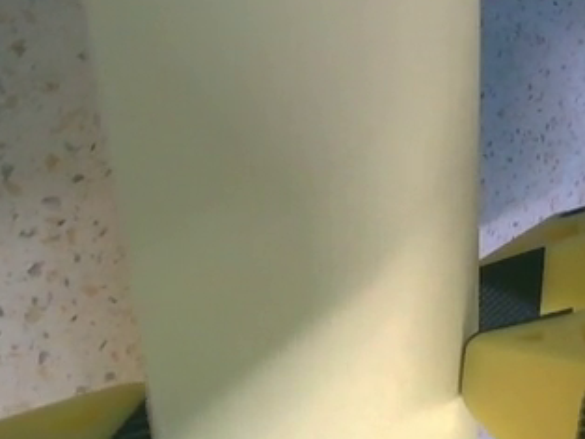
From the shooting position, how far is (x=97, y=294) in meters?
0.145

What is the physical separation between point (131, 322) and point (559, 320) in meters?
0.084

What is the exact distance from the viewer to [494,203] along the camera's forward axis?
236mm

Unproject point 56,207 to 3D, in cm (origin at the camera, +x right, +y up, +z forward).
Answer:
(-4.2, 0.2, 13.6)

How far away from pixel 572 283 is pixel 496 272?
1.9cm

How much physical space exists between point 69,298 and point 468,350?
7.6 centimetres

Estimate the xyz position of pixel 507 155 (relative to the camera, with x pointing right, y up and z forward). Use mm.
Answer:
(72, 21, 237)

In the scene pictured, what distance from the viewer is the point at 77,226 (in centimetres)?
13.9

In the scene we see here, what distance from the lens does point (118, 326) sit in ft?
0.493

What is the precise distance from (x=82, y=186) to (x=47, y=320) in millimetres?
25

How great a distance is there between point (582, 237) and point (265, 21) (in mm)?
114

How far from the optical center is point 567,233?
0.573 feet

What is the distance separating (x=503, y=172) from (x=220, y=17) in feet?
0.572

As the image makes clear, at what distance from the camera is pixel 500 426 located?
5.29 inches

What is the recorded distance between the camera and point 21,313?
136 millimetres

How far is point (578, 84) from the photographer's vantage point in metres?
0.262

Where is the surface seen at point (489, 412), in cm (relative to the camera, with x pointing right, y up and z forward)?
(3.7, -3.6, 13.6)

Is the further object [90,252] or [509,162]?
[509,162]

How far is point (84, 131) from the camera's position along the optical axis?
0.447 feet
